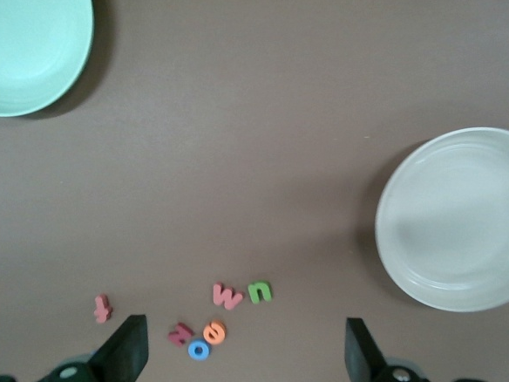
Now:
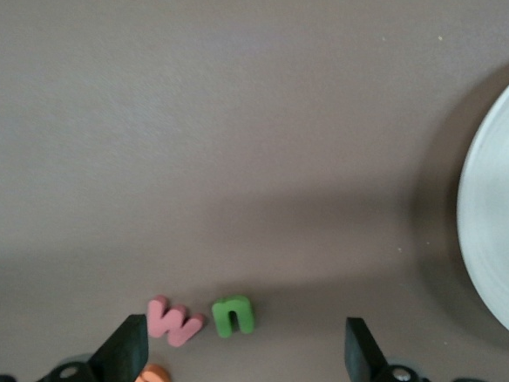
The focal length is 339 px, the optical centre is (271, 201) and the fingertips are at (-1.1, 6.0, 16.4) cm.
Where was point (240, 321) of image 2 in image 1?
[263, 294]
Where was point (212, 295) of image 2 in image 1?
[247, 280]
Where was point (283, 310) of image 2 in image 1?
[286, 287]
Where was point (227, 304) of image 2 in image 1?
[255, 285]
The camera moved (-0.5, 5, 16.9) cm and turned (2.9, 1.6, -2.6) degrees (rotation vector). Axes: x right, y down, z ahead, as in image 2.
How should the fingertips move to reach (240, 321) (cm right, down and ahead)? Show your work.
In image 1: (263, 294)
Lens distortion: small
With the camera's turn undone = (263, 294) rotated by (-2.9, -1.6, 2.6) degrees = (249, 312)
Disparity in x = 249 - 240 = 9 px, too small to triangulate
Depth ≈ 21.5 cm
Right of the camera = (x - centre x) · depth / focal length = (240 - 271) · 21.5 / 339 = -2.0 cm
Down from the camera = (y - centre y) · depth / focal length = (321 - 201) · 21.5 / 339 = 7.6 cm
From the fingertips = (right, down, depth) - fingertips = (-2.0, 7.6, 21.5) - (-1.1, 6.0, 16.4) = (-0.9, 1.6, 5.1) cm
If I closed now, would that point be between the fingertips? no
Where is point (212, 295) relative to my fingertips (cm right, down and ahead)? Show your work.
In image 1: (247, 280)
Lens distortion: small
With the camera's turn undone = (247, 280) rotated by (-2.9, -1.6, 2.6) degrees = (233, 297)
Disparity in x = 233 - 212 = 21 px
Pixels from centre = 233 - 271 = -38 px
Depth = (focal length · move right - pixels from centre · move ahead) / disparity = (339 · (-0.5) - (-38) · 16.9) / 21 = (-169.5 - (-642.2)) / 21 = 472.7 / 21 = 22.5 cm
Right of the camera = (x - centre x) · depth / focal length = (212 - 271) · 22.5 / 339 = -3.9 cm
Down from the camera = (y - centre y) · depth / focal length = (295 - 201) · 22.5 / 339 = 6.2 cm
From the fingertips = (right, down, depth) - fingertips = (-3.9, 6.2, 22.5) - (-1.1, 6.0, 16.4) = (-2.8, 0.2, 6.1) cm
If I closed now, would that point be between the fingertips? no
